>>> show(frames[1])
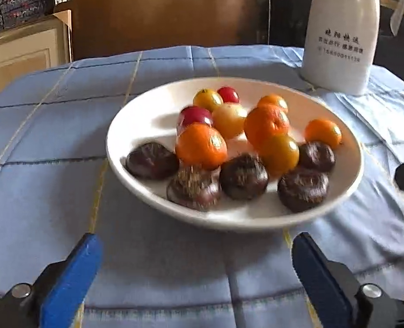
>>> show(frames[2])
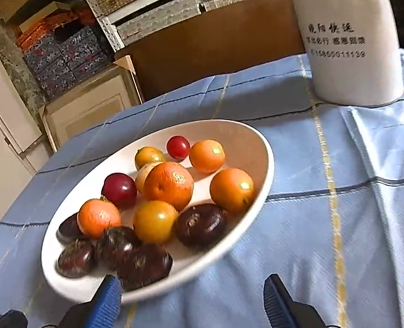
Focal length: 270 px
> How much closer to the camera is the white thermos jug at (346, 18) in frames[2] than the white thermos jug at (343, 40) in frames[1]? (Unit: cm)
11.5 centimeters
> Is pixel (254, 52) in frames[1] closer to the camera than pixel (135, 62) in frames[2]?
yes
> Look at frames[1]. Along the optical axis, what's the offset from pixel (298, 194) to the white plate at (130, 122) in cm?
8.4 centimeters
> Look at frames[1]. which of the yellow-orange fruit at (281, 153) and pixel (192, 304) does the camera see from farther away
the yellow-orange fruit at (281, 153)
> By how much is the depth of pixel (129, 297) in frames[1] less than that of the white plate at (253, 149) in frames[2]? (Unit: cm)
10.4 centimeters
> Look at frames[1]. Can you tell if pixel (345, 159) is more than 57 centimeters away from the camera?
no
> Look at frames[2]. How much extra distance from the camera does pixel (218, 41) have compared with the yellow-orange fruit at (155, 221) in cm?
85.7 centimeters
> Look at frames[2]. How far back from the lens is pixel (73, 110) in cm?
130.8 centimeters
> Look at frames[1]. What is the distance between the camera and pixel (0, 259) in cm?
16.9 centimeters
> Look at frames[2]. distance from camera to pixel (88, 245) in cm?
23.4 centimeters
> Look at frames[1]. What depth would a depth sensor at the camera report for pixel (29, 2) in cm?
89.7 centimeters
